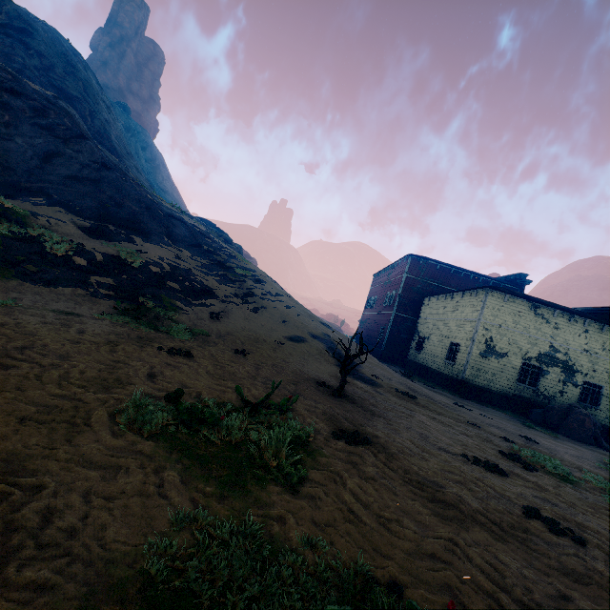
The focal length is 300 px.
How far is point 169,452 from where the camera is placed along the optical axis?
334 centimetres

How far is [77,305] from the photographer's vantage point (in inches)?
374

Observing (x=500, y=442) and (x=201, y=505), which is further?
(x=500, y=442)

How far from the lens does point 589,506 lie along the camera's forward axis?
5.87 metres

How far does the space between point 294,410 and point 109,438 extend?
3535mm

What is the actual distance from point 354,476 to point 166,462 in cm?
241

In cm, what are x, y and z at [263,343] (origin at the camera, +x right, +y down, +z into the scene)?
(-172, 160, 1263)

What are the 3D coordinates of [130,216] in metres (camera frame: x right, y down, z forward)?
(-10.12, -5.10, 17.66)

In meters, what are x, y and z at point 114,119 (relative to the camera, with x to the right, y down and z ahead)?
(-22.27, -21.71, 35.72)

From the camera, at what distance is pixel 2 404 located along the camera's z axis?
325cm

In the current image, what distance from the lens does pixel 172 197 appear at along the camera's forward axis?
66.7 meters

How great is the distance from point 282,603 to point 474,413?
13.9 m

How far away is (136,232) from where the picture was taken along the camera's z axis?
17.1 metres

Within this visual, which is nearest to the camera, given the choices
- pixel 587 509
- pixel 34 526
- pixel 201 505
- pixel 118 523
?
pixel 34 526

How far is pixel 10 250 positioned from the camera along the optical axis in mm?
9914

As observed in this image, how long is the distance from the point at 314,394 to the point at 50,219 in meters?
13.6

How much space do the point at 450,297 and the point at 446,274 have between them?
812cm

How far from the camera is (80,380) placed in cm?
444

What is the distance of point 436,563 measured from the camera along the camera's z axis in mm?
2891

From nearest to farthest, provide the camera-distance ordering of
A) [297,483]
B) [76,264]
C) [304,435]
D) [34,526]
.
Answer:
[34,526]
[297,483]
[304,435]
[76,264]

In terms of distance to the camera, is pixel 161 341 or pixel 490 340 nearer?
pixel 161 341

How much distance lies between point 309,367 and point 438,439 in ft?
16.8
